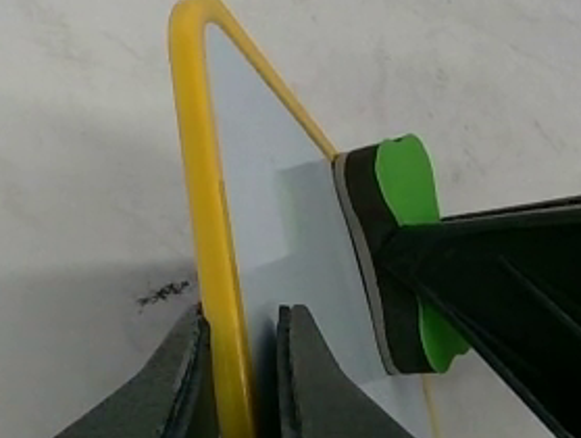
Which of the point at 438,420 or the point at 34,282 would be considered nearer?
the point at 34,282

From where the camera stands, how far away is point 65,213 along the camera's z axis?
29.2cm

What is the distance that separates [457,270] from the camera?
0.23 m

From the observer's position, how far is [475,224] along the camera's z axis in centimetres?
22.3

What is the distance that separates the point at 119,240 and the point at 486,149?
212mm

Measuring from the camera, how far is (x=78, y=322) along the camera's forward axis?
280 millimetres

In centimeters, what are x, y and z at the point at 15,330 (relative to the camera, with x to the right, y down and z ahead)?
(-9.0, 3.7, 26.8)

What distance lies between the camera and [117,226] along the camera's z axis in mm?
300

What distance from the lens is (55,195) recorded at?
0.29 metres

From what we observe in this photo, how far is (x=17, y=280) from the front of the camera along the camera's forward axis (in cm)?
27.4

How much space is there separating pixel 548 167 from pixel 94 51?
0.26 meters

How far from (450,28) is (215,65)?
1.057 feet

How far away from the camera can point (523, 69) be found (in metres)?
0.47

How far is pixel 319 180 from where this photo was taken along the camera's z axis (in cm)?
22.2

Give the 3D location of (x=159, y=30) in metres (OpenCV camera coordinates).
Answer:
(-0.055, -0.079, 0.343)

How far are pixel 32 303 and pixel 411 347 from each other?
12.7cm

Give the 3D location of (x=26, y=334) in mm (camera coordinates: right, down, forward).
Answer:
(-87, 38, 269)

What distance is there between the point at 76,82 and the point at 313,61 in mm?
118

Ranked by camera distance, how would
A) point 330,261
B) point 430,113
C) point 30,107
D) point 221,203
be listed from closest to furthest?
point 221,203 < point 330,261 < point 30,107 < point 430,113

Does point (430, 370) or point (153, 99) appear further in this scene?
point (153, 99)

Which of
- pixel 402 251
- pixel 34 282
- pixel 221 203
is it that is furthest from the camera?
pixel 34 282

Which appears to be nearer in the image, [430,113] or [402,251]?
[402,251]

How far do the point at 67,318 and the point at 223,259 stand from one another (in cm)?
16.4
